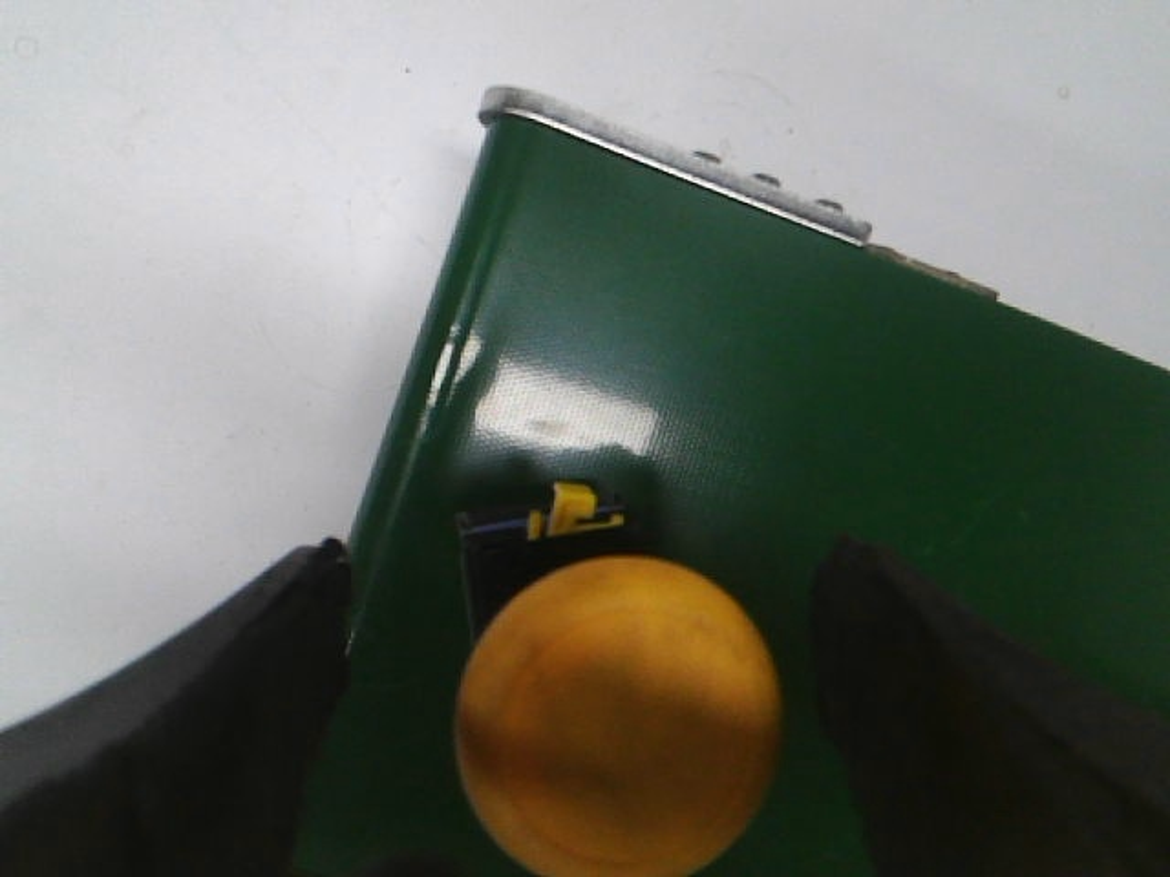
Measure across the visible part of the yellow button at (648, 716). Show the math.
Actual size ≈ 4.7 cm
Endpoints: (456, 716), (781, 716)
Apparent size = 781 − 456 = 325 px
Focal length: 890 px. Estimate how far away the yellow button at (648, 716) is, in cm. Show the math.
Distance from the camera = focal length × actual size ÷ apparent size = 890 × 4.7 ÷ 325 = 12.9 cm
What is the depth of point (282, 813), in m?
0.100
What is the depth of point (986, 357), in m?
0.191
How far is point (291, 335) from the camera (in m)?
0.234
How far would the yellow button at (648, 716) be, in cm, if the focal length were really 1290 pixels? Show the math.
Distance from the camera = focal length × actual size ÷ apparent size = 1290 × 4.7 ÷ 325 = 18.7 cm
